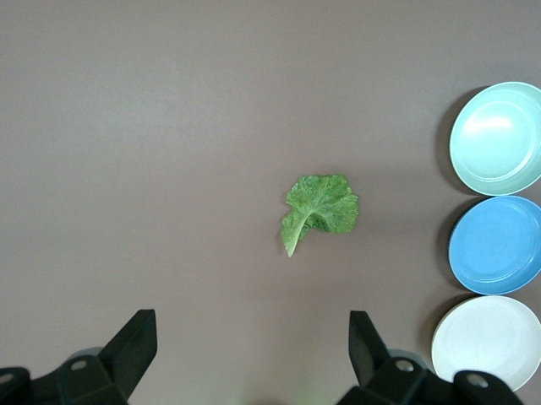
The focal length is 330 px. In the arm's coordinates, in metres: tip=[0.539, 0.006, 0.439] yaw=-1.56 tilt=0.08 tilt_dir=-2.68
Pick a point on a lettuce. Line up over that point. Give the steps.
Lettuce: pixel (324, 202)
Where the gripper would land: (259, 201)
Error right in the picture: about 0.117 m
Error up in the picture: about -0.003 m
Picture right, in the arm's axes = (cos(yaw), sin(yaw)) = (cos(-1.56), sin(-1.56)) = (0.011, -1.000)
Picture up, in the arm's axes = (-sin(yaw), cos(yaw)) = (1.000, 0.011)
Move = error right * picture right + error up * picture up = 0.117 * (0.011, -1.000) + (-0.003) * (1.000, 0.011) = (-0.002, -0.117) m
New position = tip + move = (0.539, 0.006) + (-0.002, -0.117) = (0.537, -0.111) m
Length of the move = sqrt((-0.002)^2 + (-0.117)^2) = 0.117 m
Lined up already (within 0.02 m)? 0.117 >= 0.02, so no
